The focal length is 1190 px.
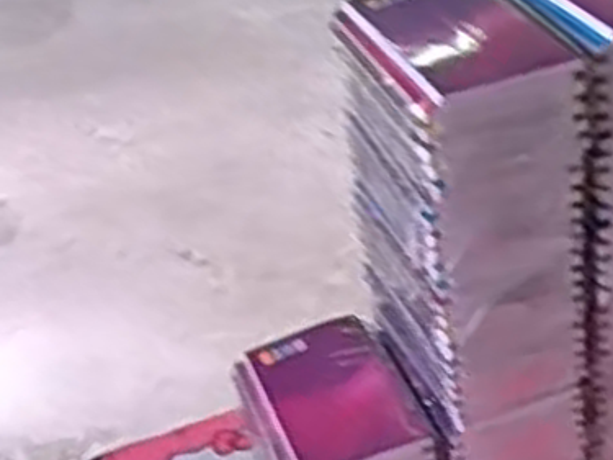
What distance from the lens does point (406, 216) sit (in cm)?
63.0

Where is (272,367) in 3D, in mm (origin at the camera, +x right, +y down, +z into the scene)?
(-22, 91, 791)

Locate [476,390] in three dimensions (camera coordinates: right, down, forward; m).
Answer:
(0.101, 0.096, 0.699)

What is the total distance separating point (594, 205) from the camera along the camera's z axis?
25.84 inches

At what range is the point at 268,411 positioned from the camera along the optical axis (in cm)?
77.2

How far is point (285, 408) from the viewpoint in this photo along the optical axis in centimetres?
75.9

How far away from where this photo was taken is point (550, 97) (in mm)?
586

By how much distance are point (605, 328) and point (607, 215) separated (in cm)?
8.6

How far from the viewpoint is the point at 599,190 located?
0.656m

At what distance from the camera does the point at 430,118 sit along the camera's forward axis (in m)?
0.577

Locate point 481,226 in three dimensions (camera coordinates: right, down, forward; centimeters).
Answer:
(9.3, -0.2, 62.5)

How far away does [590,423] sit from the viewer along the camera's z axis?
0.768 meters

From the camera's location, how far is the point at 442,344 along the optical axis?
2.190 feet
